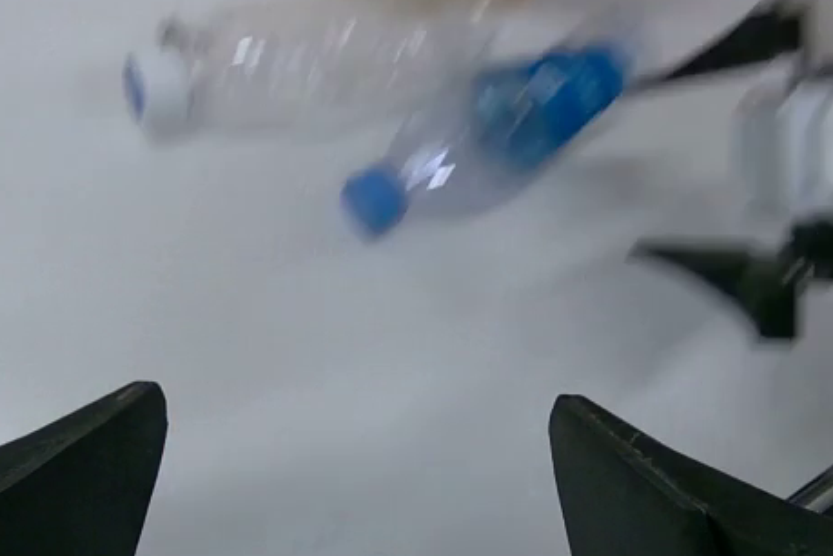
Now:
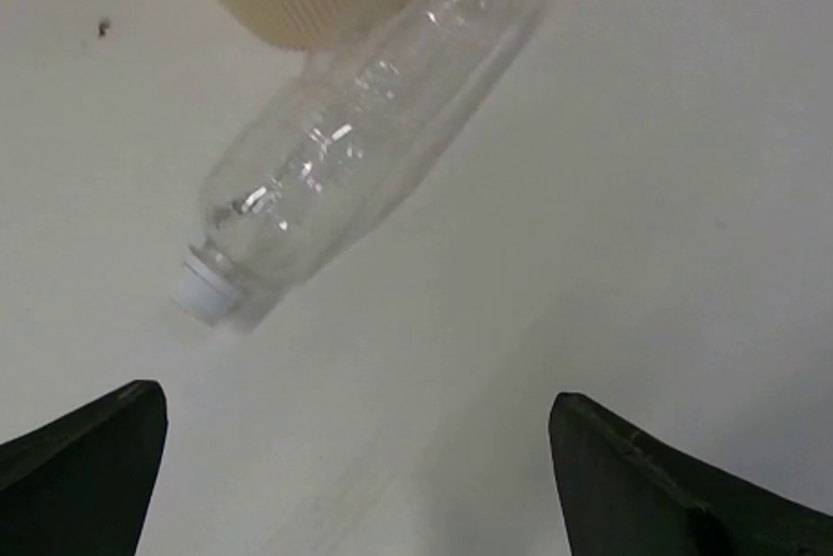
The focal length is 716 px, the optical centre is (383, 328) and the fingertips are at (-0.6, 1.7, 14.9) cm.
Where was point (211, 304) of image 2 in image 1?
[164, 106]
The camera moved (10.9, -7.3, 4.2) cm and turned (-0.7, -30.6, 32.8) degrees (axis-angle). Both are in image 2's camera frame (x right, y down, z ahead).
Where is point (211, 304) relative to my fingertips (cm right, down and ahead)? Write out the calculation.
In image 1: (164, 106)
Lens distortion: small
With the camera's turn undone = (164, 106) rotated by (0.7, 30.6, -32.8) degrees = (451, 151)
Disparity in x = 451 − 211 = 240 px
Pixels from centre = 451 − 383 = 68 px
Depth = (focal length × move right − pixels from centre × move ahead) / disparity = (716 × 10.9 − 68 × 4.2) / 240 = (7804.4 − 285.6) / 240 = 7518.8 / 240 = 31.3 cm
Right of the camera = (x − centre x) × depth / focal length = (211 − 383) × 31.3 / 716 = -7.5 cm
Down from the camera = (y − centre y) × depth / focal length = (304 − 328) × 31.3 / 716 = -1.0 cm
From the fingertips = (right, down, depth) − fingertips = (-7.5, -1.0, 31.3) − (-0.6, 1.7, 14.9) = (-6.9, -2.7, 16.4) cm
Would closing now pinch that exact spot? no
